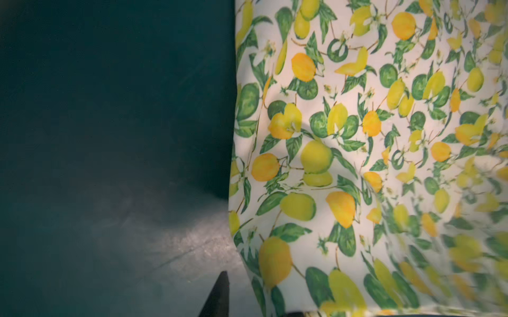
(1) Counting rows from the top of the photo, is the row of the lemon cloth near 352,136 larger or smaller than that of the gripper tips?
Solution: Smaller
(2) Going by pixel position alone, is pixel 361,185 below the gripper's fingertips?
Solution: No
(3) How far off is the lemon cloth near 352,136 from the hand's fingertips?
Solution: Roughly 143 mm
